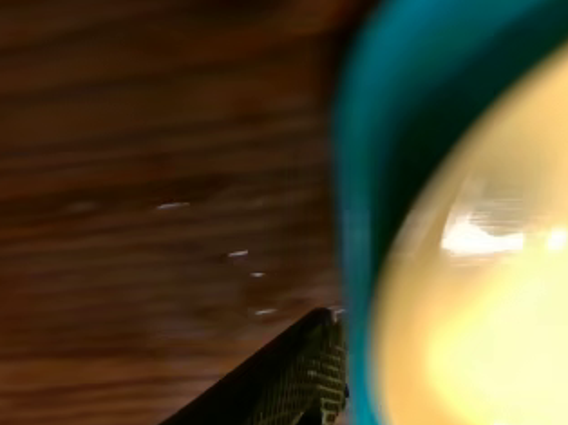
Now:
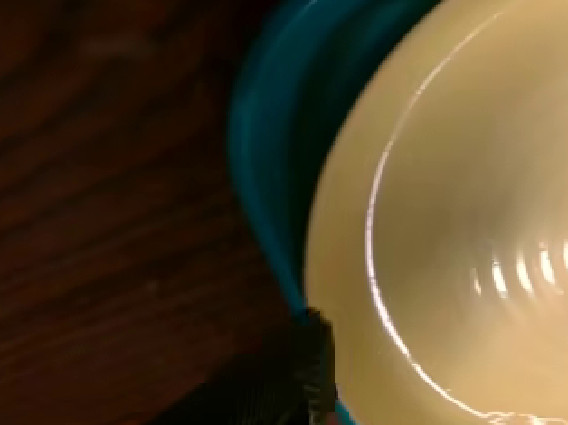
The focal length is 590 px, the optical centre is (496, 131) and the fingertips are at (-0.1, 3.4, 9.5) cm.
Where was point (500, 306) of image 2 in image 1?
[551, 312]
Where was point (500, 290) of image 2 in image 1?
[555, 297]
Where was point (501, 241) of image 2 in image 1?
out of view
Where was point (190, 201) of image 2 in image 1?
[248, 123]
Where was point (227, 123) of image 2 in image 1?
[348, 45]
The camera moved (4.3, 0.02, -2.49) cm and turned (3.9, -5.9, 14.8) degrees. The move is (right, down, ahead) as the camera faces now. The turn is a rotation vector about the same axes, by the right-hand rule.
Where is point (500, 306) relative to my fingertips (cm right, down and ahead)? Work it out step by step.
In image 1: (551, 312)
Lens distortion: small
With the camera's turn undone = (551, 312) rotated by (-3.9, 5.9, -14.8) degrees = (666, 331)
Shift in x = 666 − 500 = 166 px
Pixels from centre = 666 − 496 = 170 px
Depth = (focal length × move right − pixels from centre × move ahead) ÷ shift = (590 × 4.3 − 170 × (-2.49)) ÷ 166 = (2537 − (-423.3)) ÷ 166 = 2960.3 ÷ 166 = 17.8 cm
Right of the camera = (x − centre x) × depth ÷ focal length = (500 − 496) × 17.8 ÷ 590 = 0.1 cm
Down from the camera = (y − centre y) × depth ÷ focal length = (306 − 131) × 17.8 ÷ 590 = 5.3 cm
From the fingertips = (right, down, depth) − fingertips = (0.1, 5.3, 17.8) − (-0.1, 3.4, 9.5) = (0.2, 1.9, 8.3) cm
Between the fingers? no
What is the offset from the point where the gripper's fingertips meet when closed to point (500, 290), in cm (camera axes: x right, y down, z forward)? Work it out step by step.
In image 1: (555, 297)
Lens distortion: small
With the camera's turn undone = (555, 297) rotated by (-3.9, 5.9, -14.8) degrees = (666, 315)
Shift in x = 666 − 500 = 166 px
Pixels from centre = 666 − 496 = 170 px
Depth = (focal length × move right − pixels from centre × move ahead) ÷ shift = (590 × 4.3 − 170 × (-2.49)) ÷ 166 = (2537 − (-423.3)) ÷ 166 = 2960.3 ÷ 166 = 17.8 cm
Right of the camera = (x − centre x) × depth ÷ focal length = (500 − 496) × 17.8 ÷ 590 = 0.1 cm
Down from the camera = (y − centre y) × depth ÷ focal length = (290 − 131) × 17.8 ÷ 590 = 4.8 cm
From the fingertips = (right, down, depth) − fingertips = (0.1, 4.8, 17.8) − (-0.1, 3.4, 9.5) = (0.2, 1.4, 8.3) cm
Between the fingers? no
